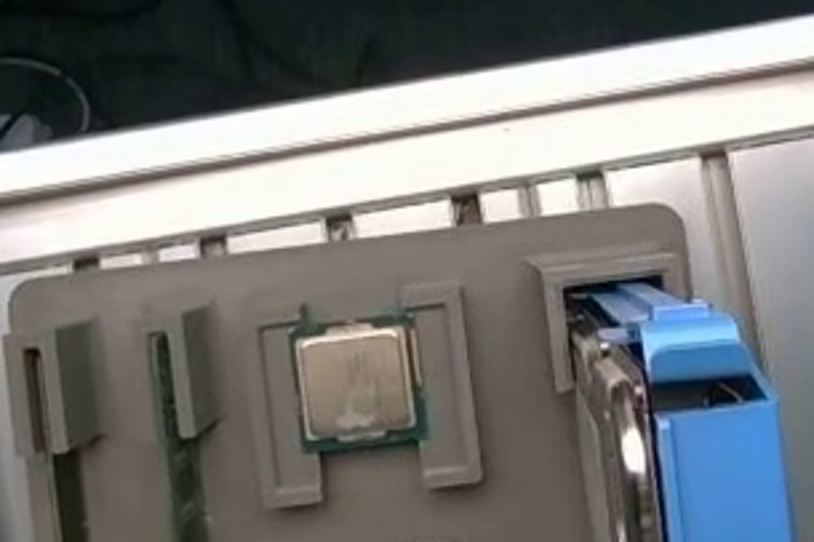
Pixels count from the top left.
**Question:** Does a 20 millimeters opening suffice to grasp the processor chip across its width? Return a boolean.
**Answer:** false

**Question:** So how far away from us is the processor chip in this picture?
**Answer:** 308 millimeters

